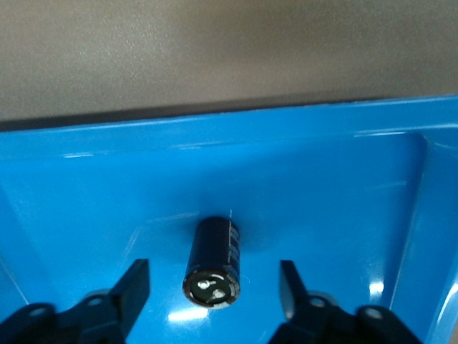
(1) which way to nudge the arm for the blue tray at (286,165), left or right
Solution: right
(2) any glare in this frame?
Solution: Yes, bright reflections on the shiny plastic.
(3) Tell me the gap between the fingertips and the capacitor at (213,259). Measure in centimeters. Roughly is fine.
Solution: 3
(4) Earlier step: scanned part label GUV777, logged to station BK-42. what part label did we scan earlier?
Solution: The scanned part label was GUV777.
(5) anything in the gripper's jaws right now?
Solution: No, the jaws are open and empty.
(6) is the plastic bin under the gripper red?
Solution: No, it's blue.
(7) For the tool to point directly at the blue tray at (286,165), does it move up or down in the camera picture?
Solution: up
